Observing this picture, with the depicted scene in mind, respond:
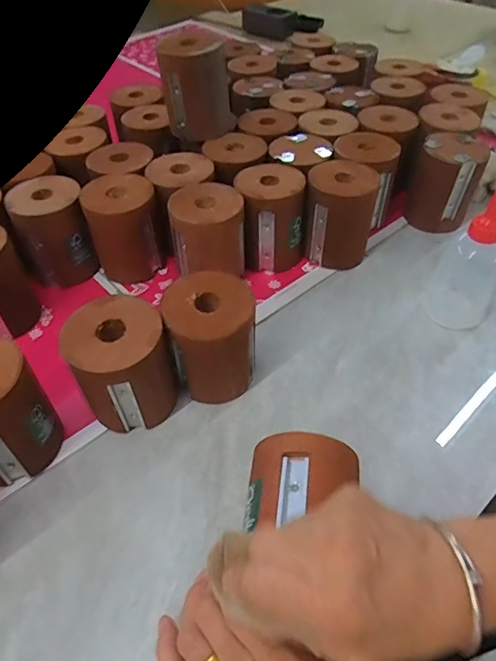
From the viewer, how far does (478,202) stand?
66.7 centimetres

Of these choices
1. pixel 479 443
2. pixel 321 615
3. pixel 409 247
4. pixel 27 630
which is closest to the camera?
pixel 321 615

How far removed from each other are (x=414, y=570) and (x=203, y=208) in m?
0.376

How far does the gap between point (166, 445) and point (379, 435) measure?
189 mm

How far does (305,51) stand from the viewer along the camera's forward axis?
0.820 meters

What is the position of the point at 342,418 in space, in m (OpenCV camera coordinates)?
(0.086, 0.080, 0.432)

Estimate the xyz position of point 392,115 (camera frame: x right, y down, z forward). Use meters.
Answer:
(0.195, -0.290, 0.638)

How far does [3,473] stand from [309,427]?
260 mm

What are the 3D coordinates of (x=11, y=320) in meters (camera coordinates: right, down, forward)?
(-0.248, -0.011, 0.494)

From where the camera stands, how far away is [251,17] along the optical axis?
3.945ft

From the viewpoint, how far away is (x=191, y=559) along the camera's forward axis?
0.352m

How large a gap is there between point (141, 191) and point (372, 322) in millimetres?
291

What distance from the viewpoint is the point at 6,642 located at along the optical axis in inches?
12.60

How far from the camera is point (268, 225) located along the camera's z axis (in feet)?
1.716

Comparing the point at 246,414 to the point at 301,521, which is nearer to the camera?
the point at 301,521

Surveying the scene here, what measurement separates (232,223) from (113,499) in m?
0.282

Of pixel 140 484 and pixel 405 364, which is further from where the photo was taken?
pixel 405 364

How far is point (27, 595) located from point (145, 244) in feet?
1.162

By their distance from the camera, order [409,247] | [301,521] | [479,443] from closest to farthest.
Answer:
[301,521]
[479,443]
[409,247]

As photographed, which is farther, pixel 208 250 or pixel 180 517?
pixel 208 250

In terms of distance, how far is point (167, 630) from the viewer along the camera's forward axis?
0.301m

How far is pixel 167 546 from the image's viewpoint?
1.178 feet

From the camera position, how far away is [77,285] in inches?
22.38
